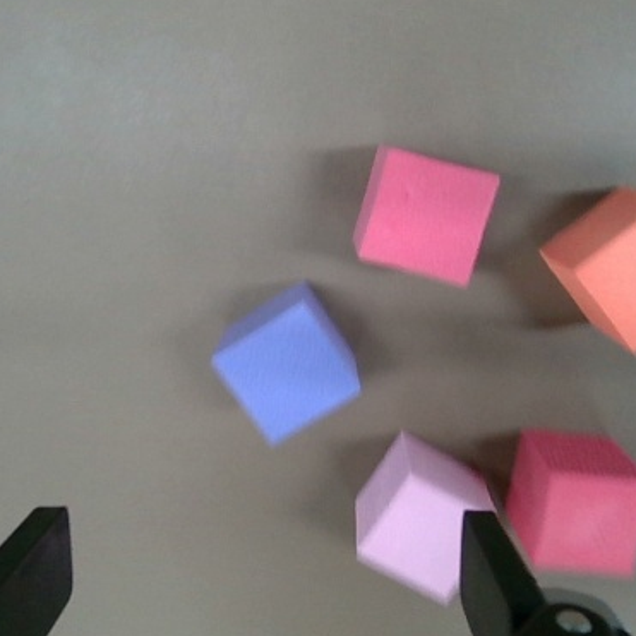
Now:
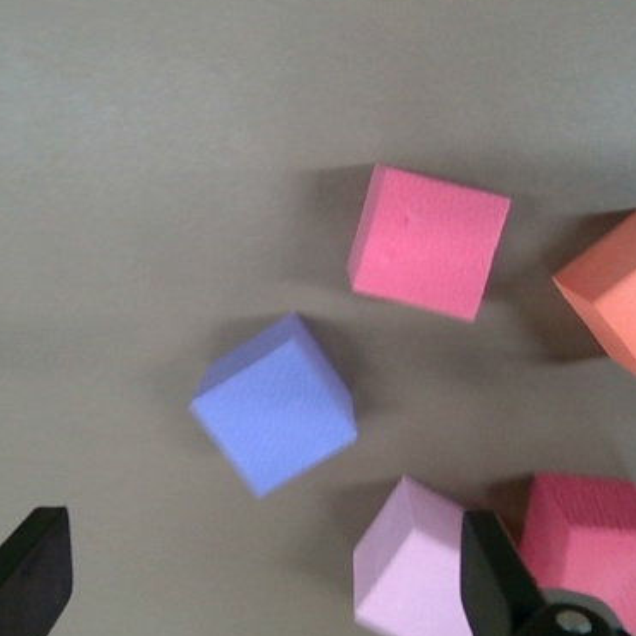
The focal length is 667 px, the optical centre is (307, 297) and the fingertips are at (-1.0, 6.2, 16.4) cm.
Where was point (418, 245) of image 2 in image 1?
[417, 218]
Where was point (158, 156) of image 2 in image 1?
[181, 137]
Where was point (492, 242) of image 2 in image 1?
[483, 216]
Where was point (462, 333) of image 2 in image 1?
[456, 299]
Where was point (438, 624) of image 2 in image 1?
[431, 561]
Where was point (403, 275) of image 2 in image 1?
[403, 245]
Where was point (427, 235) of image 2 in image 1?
[425, 209]
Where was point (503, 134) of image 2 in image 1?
[495, 119]
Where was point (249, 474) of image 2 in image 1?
[263, 423]
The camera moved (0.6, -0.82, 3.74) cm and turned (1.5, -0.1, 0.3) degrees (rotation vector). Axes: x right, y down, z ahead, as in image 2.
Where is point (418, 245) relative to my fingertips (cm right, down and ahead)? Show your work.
In image 1: (417, 218)
Lens distortion: small
Without the rotation = (417, 218) rotated by (-1.5, 0.1, -0.3) degrees = (418, 235)
Disparity in y = 235 − 245 = -10 px
Pixels from centre = 235 − 297 = -62 px
Depth = (focal length × move down − pixels from centre × move ahead) / disparity = (667 × (-0.82) − (-62) × 3.74) / (-10) = (-546.94 − (-231.88)) / (-10) = -315.06 / (-10) = 31.5 cm
Right of the camera = (x − centre x) × depth / focal length = (418 − 307) × 31.5 / 667 = 5.2 cm
Down from the camera = (y − centre y) × depth / focal length = (245 − 297) × 31.5 / 667 = -2.5 cm
From the fingertips = (right, down, depth) − fingertips = (5.2, -2.5, 31.5) − (-1.0, 6.2, 16.4) = (6.2, -8.7, 15.1) cm
Between the fingers? no
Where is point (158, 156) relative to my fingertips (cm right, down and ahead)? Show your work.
In image 1: (181, 137)
Lens distortion: small
Without the rotation = (181, 137) rotated by (-1.5, 0.1, -0.3) degrees = (182, 156)
Disparity in x = 182 − 158 = 24 px
Pixels from centre = 182 − 307 = -125 px
Depth = (focal length × move right − pixels from centre × move ahead) / disparity = (667 × 0.6 − (-125) × 3.74) / 24 = (400.2 − (-467.5)) / 24 = 867.7 / 24 = 36.2 cm
Right of the camera = (x − centre x) × depth / focal length = (158 − 307) × 36.2 / 667 = -8.1 cm
Down from the camera = (y − centre y) × depth / focal length = (156 − 297) × 36.2 / 667 = -7.7 cm
From the fingertips = (right, down, depth) − fingertips = (-8.1, -7.7, 36.2) − (-1.0, 6.2, 16.4) = (-7.1, -13.9, 19.8) cm
Between the fingers? no
